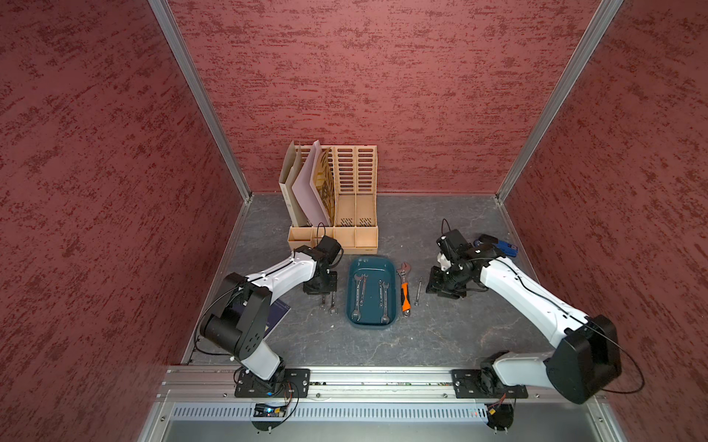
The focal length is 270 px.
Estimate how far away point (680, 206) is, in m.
0.568
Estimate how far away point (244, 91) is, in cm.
90.3
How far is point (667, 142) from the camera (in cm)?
59.2
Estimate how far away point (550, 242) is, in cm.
95.3
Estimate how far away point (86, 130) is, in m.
0.541
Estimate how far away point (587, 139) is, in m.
0.802
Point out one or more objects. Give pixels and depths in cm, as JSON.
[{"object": "small steel combination wrench", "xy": [416, 303], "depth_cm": 90.6}, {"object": "orange handled adjustable wrench", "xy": [406, 304], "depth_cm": 89.6}, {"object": "pink paper folder", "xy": [302, 188], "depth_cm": 90.9}, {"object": "aluminium front rail frame", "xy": [338, 404], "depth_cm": 74.5}, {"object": "beige cardboard folder", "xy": [287, 178], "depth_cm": 85.3}, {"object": "yellow patterned book", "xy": [323, 158], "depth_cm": 98.7}]
